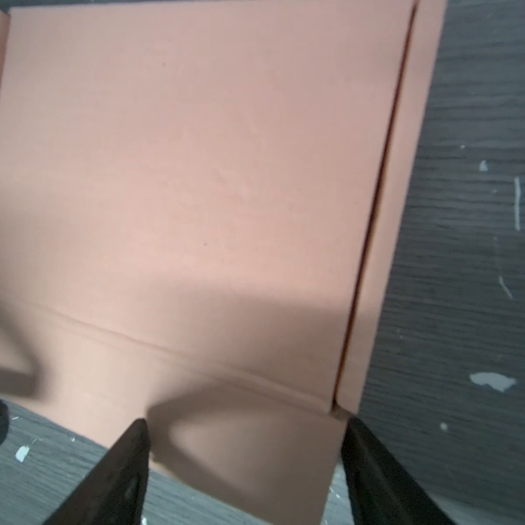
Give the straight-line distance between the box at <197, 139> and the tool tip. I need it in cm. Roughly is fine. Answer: 9
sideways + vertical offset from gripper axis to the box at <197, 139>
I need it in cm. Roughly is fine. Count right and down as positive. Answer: [-1, -8]
